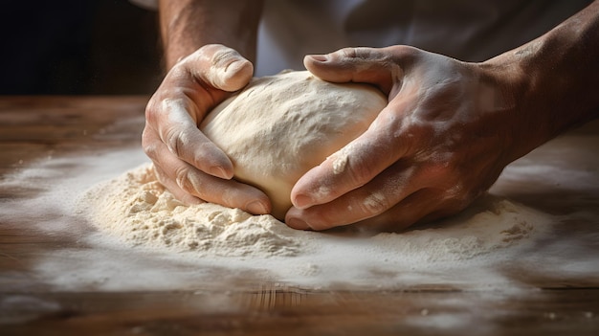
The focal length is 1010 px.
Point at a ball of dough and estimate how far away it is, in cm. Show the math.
Position in the image: (288, 128)
Opposite edges: (225, 151), (382, 94)
Size in the image = sqrt((382 - 225)**2 + (151 - 94)**2) = 167 px
Actual size ~ 12.5 cm
Depth = focal length * actual size / size in the image = 1010 * 12.5 / 167 = 75.6 cm
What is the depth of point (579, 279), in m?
0.667
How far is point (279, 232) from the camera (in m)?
0.727
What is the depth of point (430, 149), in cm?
72.1
